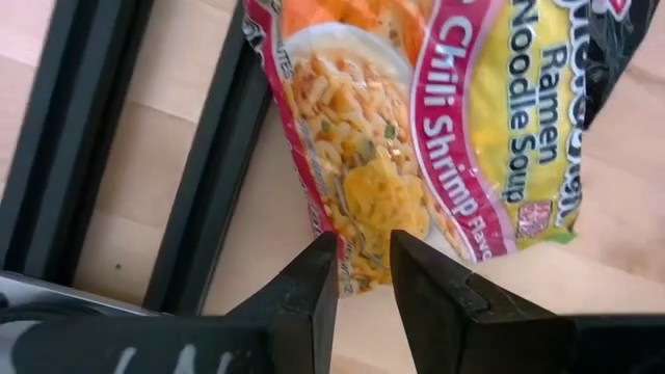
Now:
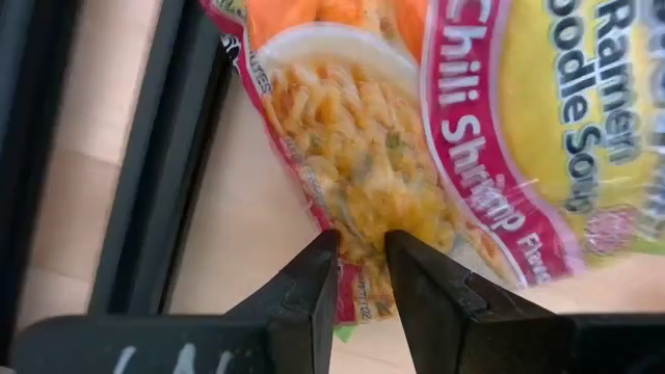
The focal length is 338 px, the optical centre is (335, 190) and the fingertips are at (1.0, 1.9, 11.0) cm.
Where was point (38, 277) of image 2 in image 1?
[101, 218]
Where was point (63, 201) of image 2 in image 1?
[128, 147]
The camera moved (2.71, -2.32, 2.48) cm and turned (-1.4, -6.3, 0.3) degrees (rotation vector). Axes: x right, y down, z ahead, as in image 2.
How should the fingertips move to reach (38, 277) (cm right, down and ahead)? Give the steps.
Match in image 1: (101, 218)
Lens distortion: small
With the camera's turn undone = (101, 218) rotated by (1.4, 6.3, -0.3) degrees = (153, 209)
Shift in x = 153 - 38 = 115 px
Pixels from centre = 153 - 335 = -182 px
Depth = (focal length · move right - pixels from centre · move ahead) / shift = (338 · 2.71 - (-182) · 2.48) / 115 = (915.98 - (-451.36)) / 115 = 1367.34 / 115 = 11.9 cm
Right of the camera = (x - centre x) · depth / focal length = (38 - 335) · 11.9 / 338 = -10.5 cm
Down from the camera = (y - centre y) · depth / focal length = (277 - 190) · 11.9 / 338 = 3.1 cm
From the fingertips = (right, down, depth) - fingertips = (-10.5, 3.1, 11.9) - (1.0, 1.9, 11.0) = (-11.5, 1.2, 0.9) cm
Would closing now pinch that exact spot? no
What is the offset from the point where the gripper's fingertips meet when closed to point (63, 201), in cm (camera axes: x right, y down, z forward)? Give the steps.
Match in image 1: (128, 147)
Lens distortion: small
With the camera's turn undone = (128, 147) rotated by (1.4, 6.3, -0.3) degrees = (175, 142)
Shift in x = 175 - 63 = 112 px
Pixels from centre = 175 - 335 = -160 px
Depth = (focal length · move right - pixels from centre · move ahead) / shift = (338 · 2.71 - (-160) · 2.48) / 112 = (915.98 - (-396.8)) / 112 = 1312.78 / 112 = 11.7 cm
Right of the camera = (x - centre x) · depth / focal length = (63 - 335) · 11.7 / 338 = -9.4 cm
Down from the camera = (y - centre y) · depth / focal length = (201 - 190) · 11.7 / 338 = 0.4 cm
From the fingertips = (right, down, depth) - fingertips = (-9.4, 0.4, 11.7) - (1.0, 1.9, 11.0) = (-10.4, -1.5, 0.7) cm
Would closing now pinch that exact spot? no
